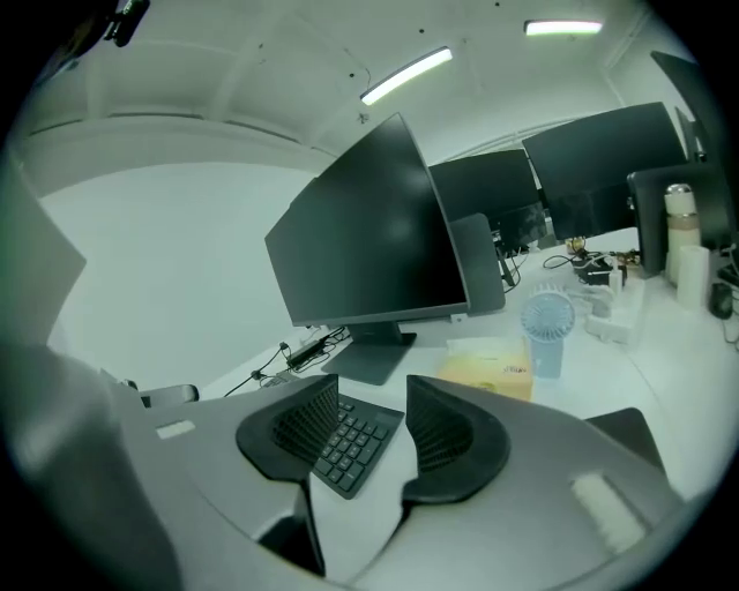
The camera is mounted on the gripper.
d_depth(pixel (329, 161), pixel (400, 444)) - 256 centimetres
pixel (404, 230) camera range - 25 centimetres
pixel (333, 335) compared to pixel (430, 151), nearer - pixel (333, 335)
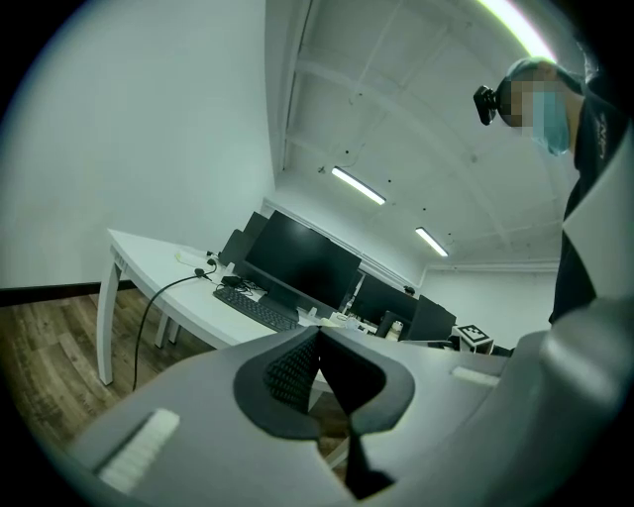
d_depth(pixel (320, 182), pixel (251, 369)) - 384 centimetres
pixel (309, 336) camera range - 9 centimetres
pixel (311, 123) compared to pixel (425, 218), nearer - pixel (311, 123)
